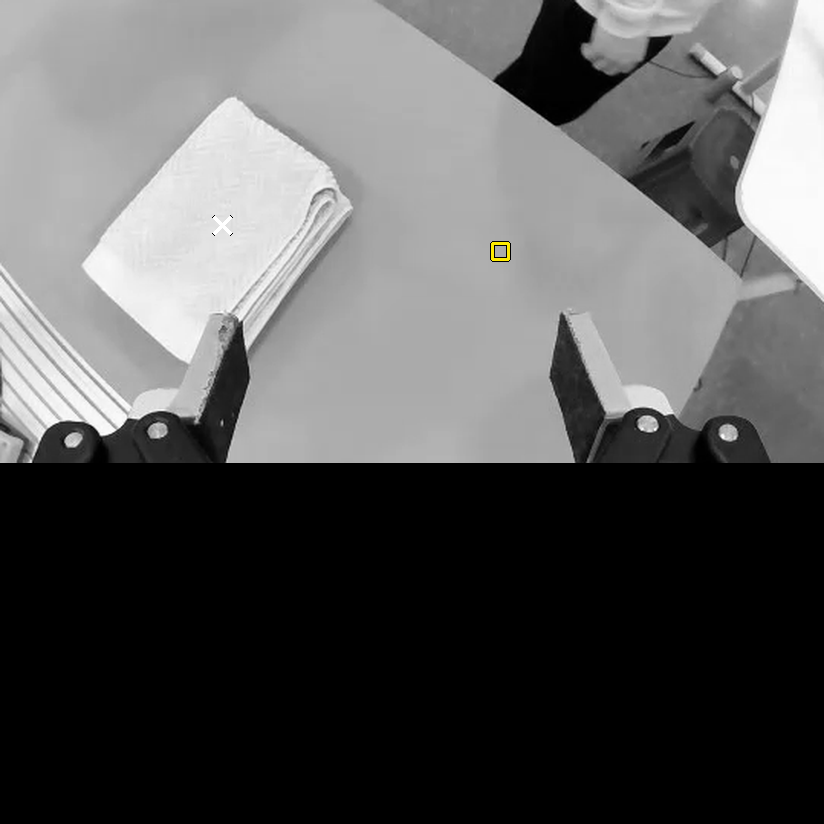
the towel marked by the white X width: 260 mm
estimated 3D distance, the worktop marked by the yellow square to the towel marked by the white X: 322 mm
